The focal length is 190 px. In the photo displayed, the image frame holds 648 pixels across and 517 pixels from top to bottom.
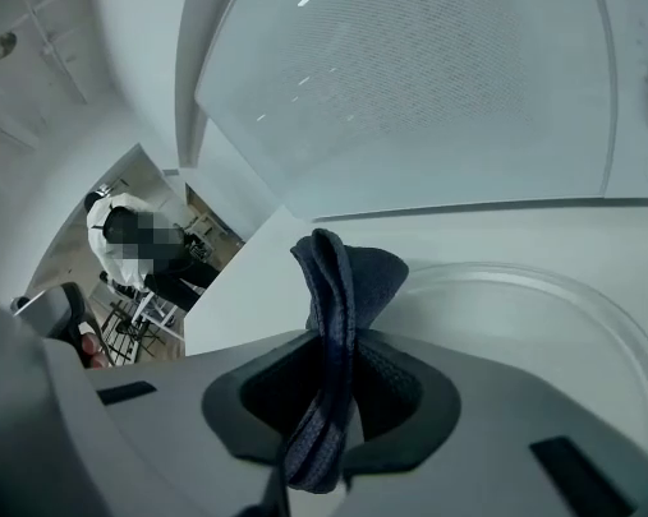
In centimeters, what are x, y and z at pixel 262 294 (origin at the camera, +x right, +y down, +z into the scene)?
(-8.6, 5.1, 26.8)

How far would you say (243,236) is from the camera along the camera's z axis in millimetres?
3162

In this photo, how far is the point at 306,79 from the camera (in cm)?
11.1

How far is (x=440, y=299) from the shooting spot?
0.12 meters

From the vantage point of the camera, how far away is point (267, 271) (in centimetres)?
30.3

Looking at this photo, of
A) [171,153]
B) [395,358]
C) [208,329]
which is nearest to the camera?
[395,358]

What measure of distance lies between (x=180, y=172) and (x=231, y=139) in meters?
3.14

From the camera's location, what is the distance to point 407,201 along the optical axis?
16.3 centimetres

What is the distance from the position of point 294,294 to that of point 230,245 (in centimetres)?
410.6

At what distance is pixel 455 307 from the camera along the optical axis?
10.9 centimetres

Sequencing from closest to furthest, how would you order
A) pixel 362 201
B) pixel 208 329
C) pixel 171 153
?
pixel 362 201, pixel 208 329, pixel 171 153

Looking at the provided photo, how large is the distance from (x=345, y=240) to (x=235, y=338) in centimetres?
19.2

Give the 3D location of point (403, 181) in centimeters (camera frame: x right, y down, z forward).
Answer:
(6.8, -6.5, 14.8)

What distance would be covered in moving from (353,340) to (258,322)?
173 millimetres

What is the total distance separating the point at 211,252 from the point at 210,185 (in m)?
2.91

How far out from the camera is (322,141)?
15.5 centimetres

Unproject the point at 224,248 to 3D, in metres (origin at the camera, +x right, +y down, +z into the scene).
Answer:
(-2.204, -0.190, 4.047)

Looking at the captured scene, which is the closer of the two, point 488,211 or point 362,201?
point 488,211

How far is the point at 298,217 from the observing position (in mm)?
306

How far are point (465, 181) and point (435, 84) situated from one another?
0.07m

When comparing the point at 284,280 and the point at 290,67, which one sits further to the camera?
the point at 284,280

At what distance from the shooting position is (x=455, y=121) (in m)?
0.09

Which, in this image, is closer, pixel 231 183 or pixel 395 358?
pixel 395 358
